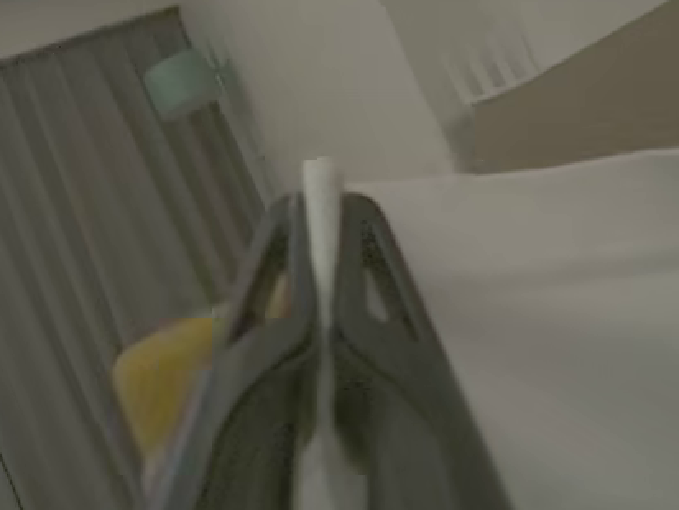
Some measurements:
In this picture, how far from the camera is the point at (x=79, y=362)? approximately 345.7 cm
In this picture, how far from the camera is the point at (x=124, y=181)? approximately 357.6 cm
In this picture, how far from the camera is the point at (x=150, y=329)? approximately 355.4 cm
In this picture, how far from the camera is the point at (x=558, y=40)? approximately 184.8 cm
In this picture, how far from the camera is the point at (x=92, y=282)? approximately 350.0 cm
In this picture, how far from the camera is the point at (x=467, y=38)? approximately 198.4 cm
